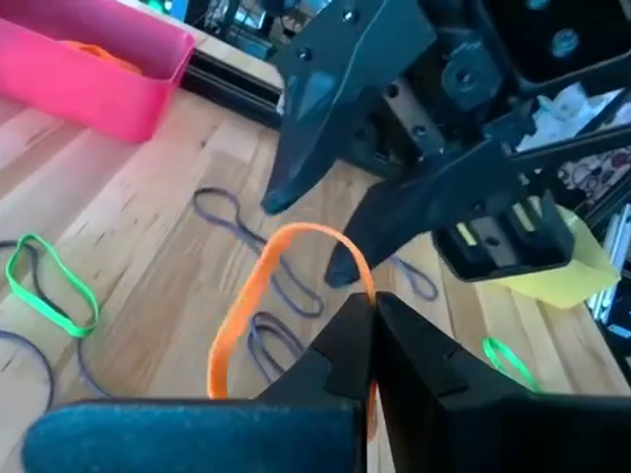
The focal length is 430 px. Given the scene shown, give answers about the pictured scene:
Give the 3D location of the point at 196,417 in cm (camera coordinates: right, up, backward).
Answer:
(-1.0, -1.5, -3.5)

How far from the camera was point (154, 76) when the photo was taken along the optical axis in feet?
1.453

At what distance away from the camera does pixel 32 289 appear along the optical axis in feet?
0.814

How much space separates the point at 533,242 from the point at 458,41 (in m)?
0.091

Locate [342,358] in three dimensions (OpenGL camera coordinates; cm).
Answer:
(0.4, -2.0, -6.9)

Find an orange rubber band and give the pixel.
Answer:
[253, 300]

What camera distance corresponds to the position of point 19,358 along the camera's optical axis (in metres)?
0.219

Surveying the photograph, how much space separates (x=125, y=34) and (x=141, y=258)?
26.2 centimetres

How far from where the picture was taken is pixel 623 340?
64.9 cm

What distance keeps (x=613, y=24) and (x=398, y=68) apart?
0.067 m

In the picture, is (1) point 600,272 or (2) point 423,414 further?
(1) point 600,272

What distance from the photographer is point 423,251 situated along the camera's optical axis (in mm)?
449

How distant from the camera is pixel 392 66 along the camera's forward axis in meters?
0.134

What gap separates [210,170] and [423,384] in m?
0.363

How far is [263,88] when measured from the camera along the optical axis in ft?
1.720

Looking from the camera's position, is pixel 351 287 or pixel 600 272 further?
pixel 600 272

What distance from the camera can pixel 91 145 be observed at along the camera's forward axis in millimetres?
355

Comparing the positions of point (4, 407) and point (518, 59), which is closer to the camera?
point (518, 59)
